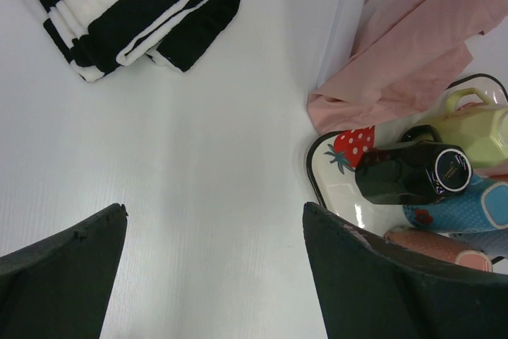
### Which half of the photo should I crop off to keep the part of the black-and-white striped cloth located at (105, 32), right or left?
right

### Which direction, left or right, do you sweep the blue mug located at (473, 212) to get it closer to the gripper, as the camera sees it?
left

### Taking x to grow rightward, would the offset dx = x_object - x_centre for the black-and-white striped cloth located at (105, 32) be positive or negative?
negative

